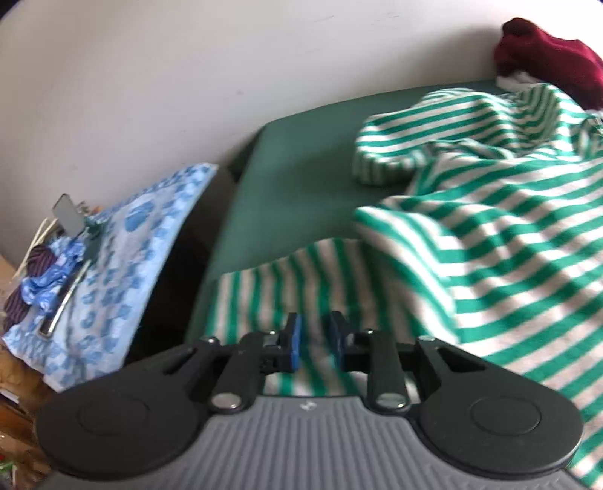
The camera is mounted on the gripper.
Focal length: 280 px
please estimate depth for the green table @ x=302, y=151 About 35.9 cm
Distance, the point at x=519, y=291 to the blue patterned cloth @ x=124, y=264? About 45.4 cm
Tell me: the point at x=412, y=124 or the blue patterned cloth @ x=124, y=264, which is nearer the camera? The point at x=412, y=124
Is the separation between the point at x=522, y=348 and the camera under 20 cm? Yep
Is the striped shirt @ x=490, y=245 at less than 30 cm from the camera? Yep
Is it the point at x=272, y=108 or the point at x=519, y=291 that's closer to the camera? The point at x=519, y=291
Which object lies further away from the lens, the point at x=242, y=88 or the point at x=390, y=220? The point at x=242, y=88
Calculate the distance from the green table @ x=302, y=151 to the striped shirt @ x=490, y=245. About 27.1 cm
